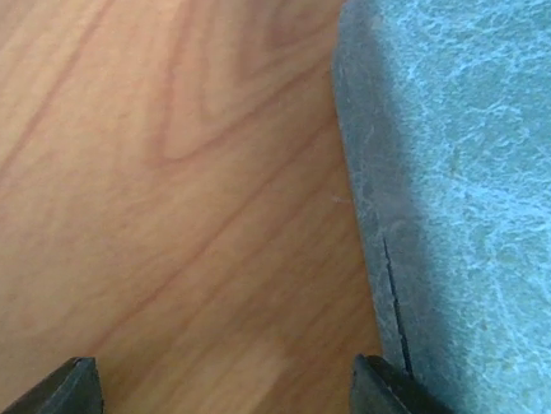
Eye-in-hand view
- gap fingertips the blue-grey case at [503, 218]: 5.7 centimetres
